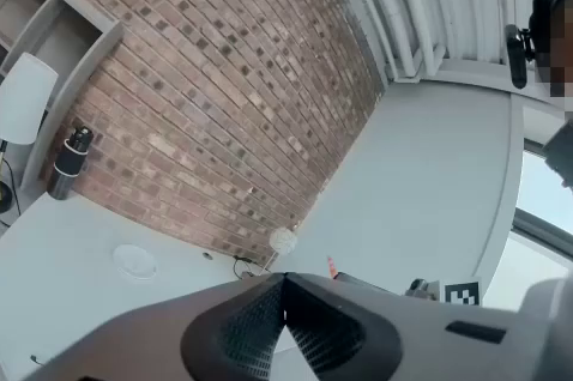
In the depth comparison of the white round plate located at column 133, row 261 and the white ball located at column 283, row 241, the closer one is the white round plate.
